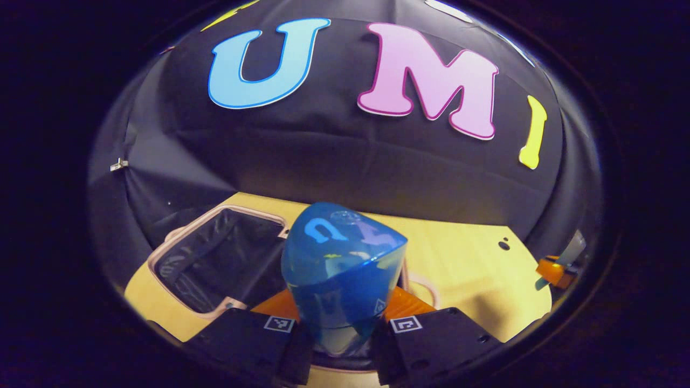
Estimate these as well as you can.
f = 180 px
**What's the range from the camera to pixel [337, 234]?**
Somewhere near 7.3 cm.

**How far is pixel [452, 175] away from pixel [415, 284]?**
I get 31.7 cm.

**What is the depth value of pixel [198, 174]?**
Somewhere near 45.7 cm.

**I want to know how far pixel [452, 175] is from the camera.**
It's 38.8 cm away.

